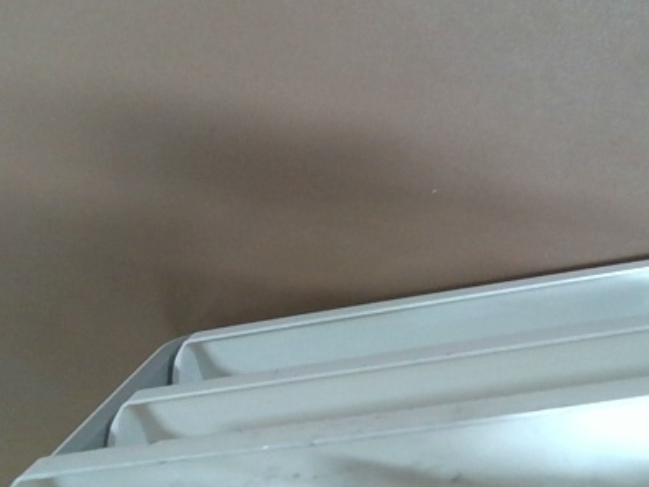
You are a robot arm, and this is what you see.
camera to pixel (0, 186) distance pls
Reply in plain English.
About 13.7in.
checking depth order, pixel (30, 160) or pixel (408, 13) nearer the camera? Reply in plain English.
The closer one is pixel (408, 13).
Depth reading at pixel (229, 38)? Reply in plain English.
12.1in from the camera.
